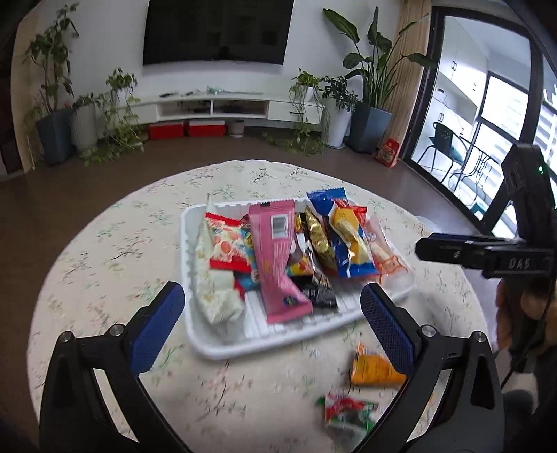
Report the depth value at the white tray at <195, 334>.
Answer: Its depth is about 13.9 cm.
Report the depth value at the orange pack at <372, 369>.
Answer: Its depth is about 14.5 cm.
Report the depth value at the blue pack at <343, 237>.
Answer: Its depth is about 23.0 cm.
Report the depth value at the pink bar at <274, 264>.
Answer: Its depth is about 17.7 cm.
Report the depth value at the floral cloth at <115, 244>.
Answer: Its depth is about 22.2 cm.
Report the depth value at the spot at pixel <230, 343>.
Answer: Its depth is about 14.3 cm.
